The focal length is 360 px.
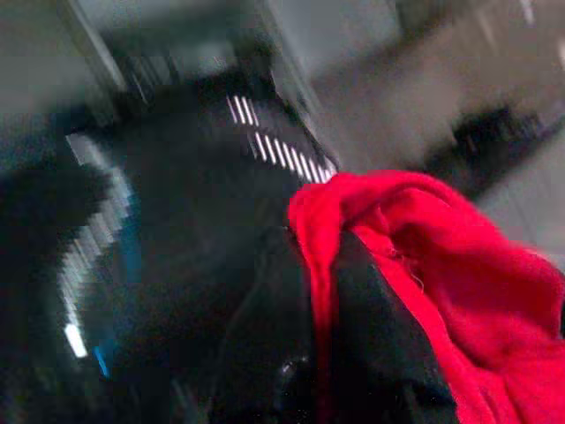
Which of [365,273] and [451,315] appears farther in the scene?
[451,315]

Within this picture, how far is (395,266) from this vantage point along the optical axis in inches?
4.00

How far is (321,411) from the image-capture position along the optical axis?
66 mm

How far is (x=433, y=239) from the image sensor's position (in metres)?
0.10

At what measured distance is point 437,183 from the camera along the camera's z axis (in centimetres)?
10.3

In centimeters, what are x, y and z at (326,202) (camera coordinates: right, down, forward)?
(1.0, -0.2, 8.4)

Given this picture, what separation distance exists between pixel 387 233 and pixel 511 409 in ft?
0.18

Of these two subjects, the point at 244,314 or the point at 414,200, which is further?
the point at 414,200

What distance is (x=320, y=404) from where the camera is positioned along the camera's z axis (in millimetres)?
65

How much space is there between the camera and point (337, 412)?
64 mm

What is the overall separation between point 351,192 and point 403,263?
0.101ft

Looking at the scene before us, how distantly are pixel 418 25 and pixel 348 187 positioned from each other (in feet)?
2.98

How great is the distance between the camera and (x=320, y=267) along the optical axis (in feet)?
0.23

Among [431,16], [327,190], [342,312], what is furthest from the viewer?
[431,16]

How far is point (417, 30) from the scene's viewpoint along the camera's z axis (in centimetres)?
83.0

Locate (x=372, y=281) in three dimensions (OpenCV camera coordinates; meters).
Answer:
(0.016, 0.013, 0.065)

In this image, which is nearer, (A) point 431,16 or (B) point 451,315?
(B) point 451,315

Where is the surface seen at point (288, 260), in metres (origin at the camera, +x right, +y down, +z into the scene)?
(0.001, 0.010, 0.071)

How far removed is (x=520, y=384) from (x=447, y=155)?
820 millimetres

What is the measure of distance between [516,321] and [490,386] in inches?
0.75

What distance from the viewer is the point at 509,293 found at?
9.8cm

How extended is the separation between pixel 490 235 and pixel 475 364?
0.122 feet

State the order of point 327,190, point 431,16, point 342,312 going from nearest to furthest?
point 342,312 → point 327,190 → point 431,16
